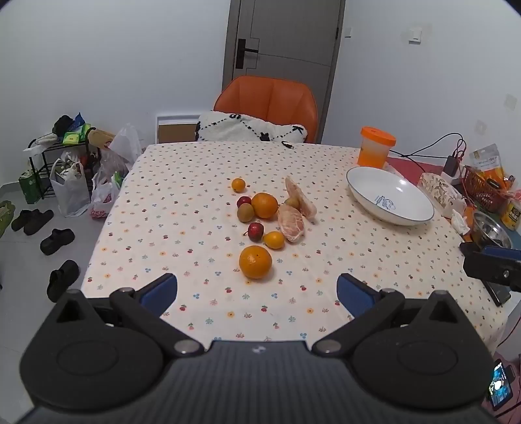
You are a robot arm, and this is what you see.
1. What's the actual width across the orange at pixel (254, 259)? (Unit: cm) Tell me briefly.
The breadth of the orange at pixel (254, 259) is about 3.9 centimeters.
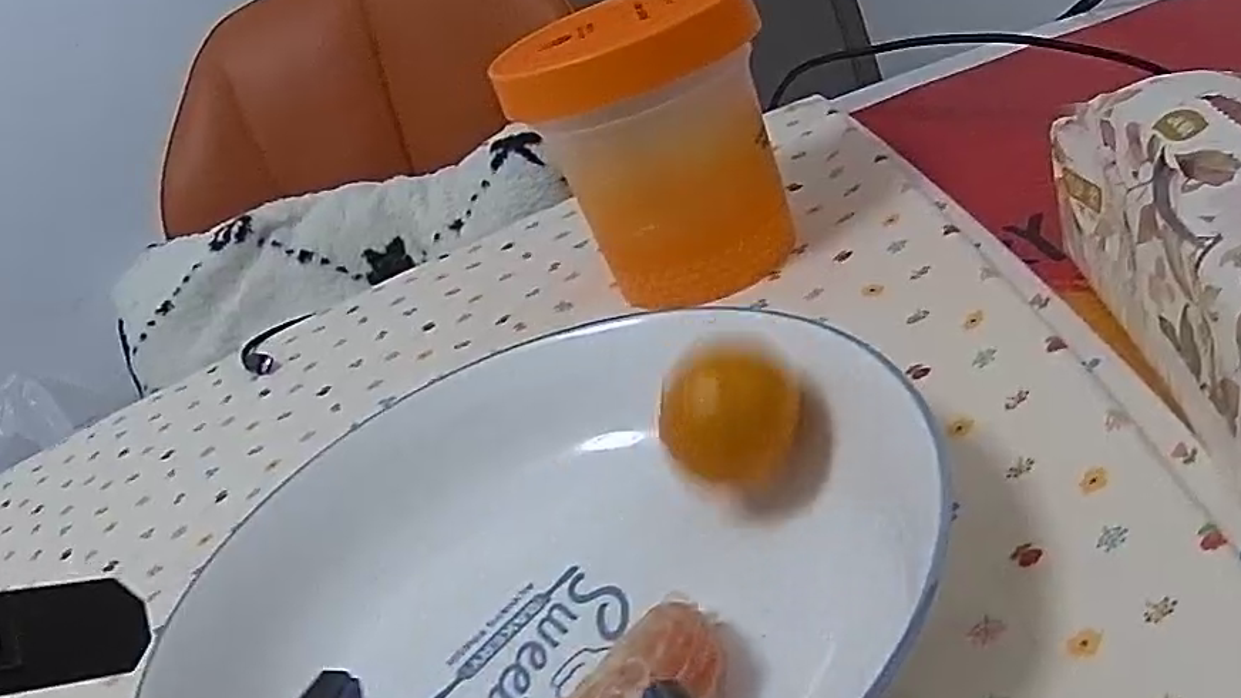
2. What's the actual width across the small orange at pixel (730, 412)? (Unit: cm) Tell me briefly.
The breadth of the small orange at pixel (730, 412) is about 3.6 centimeters.
